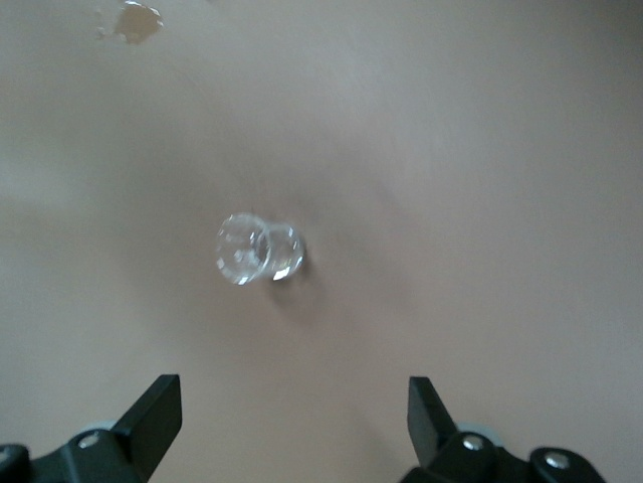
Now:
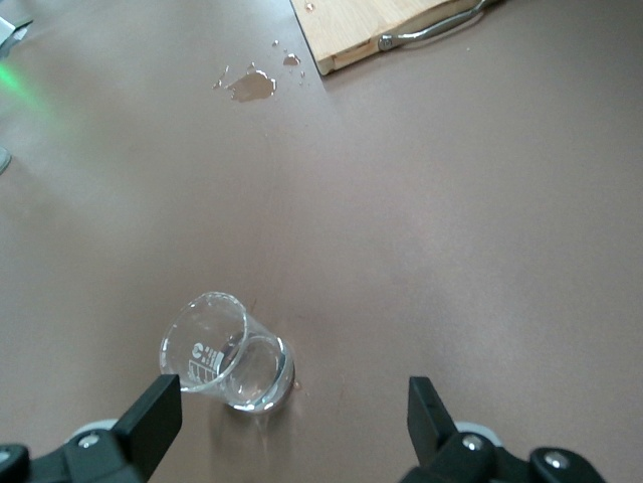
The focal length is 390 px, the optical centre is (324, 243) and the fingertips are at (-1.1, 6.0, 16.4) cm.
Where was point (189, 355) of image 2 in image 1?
[235, 262]
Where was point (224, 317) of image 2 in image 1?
[244, 229]
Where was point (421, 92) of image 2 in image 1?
out of view
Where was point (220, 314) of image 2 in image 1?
[241, 228]
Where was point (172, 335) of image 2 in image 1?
[221, 255]
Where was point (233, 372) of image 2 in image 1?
[270, 259]
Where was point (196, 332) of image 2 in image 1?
[233, 246]
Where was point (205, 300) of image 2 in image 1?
[226, 225]
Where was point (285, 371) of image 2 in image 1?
[297, 242]
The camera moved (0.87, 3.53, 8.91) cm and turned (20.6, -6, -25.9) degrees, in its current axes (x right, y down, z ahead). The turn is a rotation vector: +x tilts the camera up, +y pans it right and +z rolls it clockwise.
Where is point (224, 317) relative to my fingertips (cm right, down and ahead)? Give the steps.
Same point in image 1: (244, 229)
Lens distortion: small
With the camera's turn undone = (244, 229) rotated by (-20.6, 6, 25.9) degrees = (265, 342)
Parallax in x = 265 - 224 = 41 px
Pixels from centre = 265 - 324 = -59 px
Depth = (focal length × move right - pixels from centre × move ahead) / parallax = (390 × 0.87 - (-59) × 8.91) / 41 = (339.3 - (-525.69)) / 41 = 864.99 / 41 = 21.1 cm
Right of the camera = (x - centre x) × depth / focal length = (224 - 324) × 21.1 / 390 = -5.4 cm
Down from the camera = (y - centre y) × depth / focal length = (317 - 243) × 21.1 / 390 = 4.0 cm
From the fingertips = (right, down, depth) - fingertips = (-5.4, 4.0, 21.1) - (-1.1, 6.0, 16.4) = (-4.3, -2.0, 4.7) cm
Between the fingers? no
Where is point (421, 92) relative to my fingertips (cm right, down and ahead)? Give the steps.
Same point in image 1: out of view, so can't triangulate
Depth ≈ 32.0 cm
Right of the camera = (x - centre x) × depth / focal length = (421 - 324) × 32.0 / 390 = 8.0 cm
Down from the camera = (y - centre y) × depth / focal length = (92 - 243) × 32.0 / 390 = -12.4 cm
From the fingertips = (right, down, depth) - fingertips = (8.0, -12.4, 32.0) - (-1.1, 6.0, 16.4) = (9.1, -18.4, 15.6) cm
Between the fingers? no
